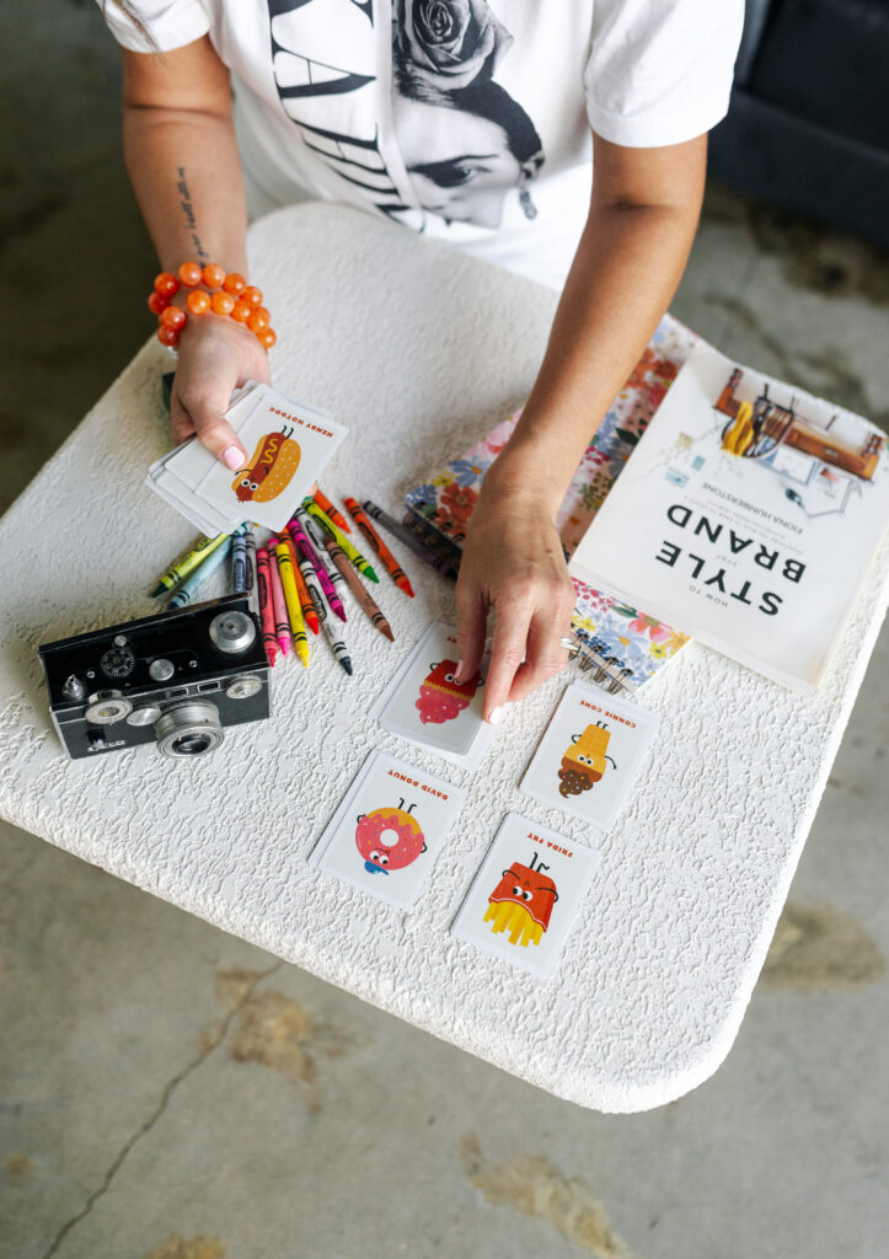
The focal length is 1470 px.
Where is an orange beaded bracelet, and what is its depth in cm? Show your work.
Pixel: (208, 301)
Edges: (150, 295), (267, 311)
Size in pixels = √((267 − 150)² + (311 − 295)²) = 118 px
Real size ≈ 7.1 cm
Distance from the camera = focal length × real size / size in pixels = 1470 × 7.1 / 118 = 88.4 cm
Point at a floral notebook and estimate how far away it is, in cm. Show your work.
Pixel: (588, 488)
Edges: (593, 678), (667, 315)
Size in pixels = √((667 − 593)² + (678 − 315)²) = 370 px
Real size ≈ 21.9 cm
Distance from the camera = focal length × real size / size in pixels = 1470 × 21.9 / 370 = 87.0 cm
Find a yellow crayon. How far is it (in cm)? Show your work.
Pixel: (293, 601)
Edges: (279, 539), (306, 668)
Size in pixels = √((306 − 279)² + (668 − 539)²) = 132 px
Real size ≈ 7.3 cm
Distance from the camera = focal length × real size / size in pixels = 1470 × 7.3 / 132 = 81.3 cm
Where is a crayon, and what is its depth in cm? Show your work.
Pixel: (320, 601)
Edges: (290, 524), (348, 673)
Size in pixels = √((348 − 290)² + (673 − 524)²) = 160 px
Real size ≈ 9.0 cm
Distance from the camera = focal length × real size / size in pixels = 1470 × 9.0 / 160 = 82.7 cm
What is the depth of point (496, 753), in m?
0.798
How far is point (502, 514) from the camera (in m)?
0.823
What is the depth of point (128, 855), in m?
0.758
